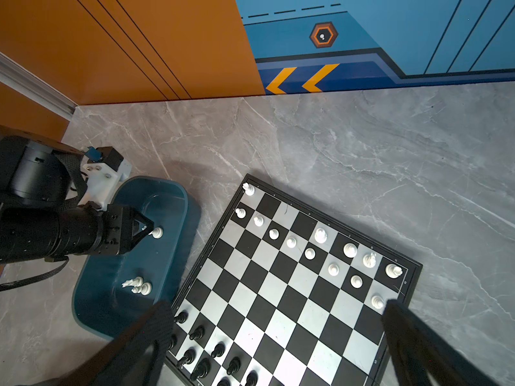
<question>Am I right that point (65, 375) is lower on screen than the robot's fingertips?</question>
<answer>Yes.</answer>
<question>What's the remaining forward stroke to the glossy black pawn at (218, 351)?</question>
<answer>Around 4.9 inches.</answer>
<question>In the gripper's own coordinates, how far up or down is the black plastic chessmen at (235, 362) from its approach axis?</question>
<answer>Down: 10.7 inches.</answer>
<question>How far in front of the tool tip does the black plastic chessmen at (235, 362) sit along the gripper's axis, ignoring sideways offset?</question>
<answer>Around 4.5 inches.</answer>
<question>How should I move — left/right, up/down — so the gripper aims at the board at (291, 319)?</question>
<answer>Right: 1.0 inches; down: 8.8 inches.</answer>
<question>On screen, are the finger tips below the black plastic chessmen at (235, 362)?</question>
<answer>No.</answer>
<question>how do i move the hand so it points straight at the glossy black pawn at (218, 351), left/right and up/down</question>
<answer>Left: 3.3 inches; down: 10.3 inches.</answer>
